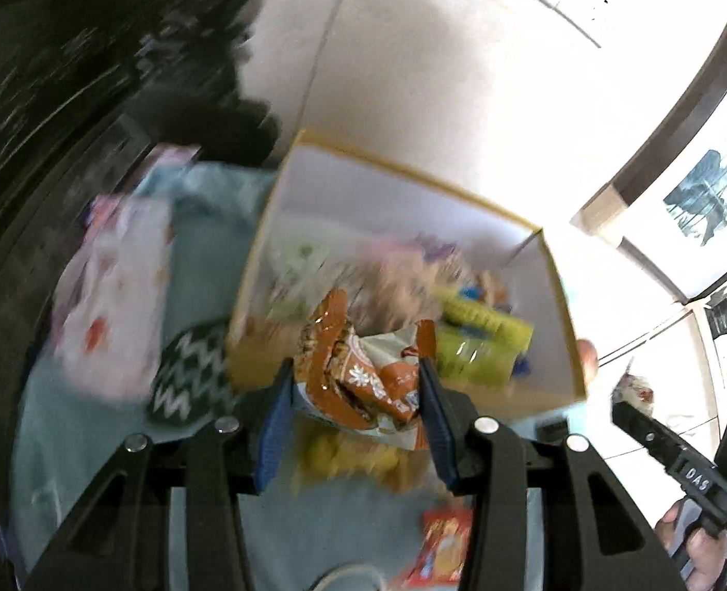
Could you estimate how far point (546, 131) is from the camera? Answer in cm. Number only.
33.9

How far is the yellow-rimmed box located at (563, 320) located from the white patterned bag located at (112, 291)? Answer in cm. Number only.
43.2

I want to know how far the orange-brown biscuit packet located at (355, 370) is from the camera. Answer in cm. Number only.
10.6

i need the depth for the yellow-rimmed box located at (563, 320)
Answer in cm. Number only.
30.1

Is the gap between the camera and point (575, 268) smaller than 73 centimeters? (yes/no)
Yes

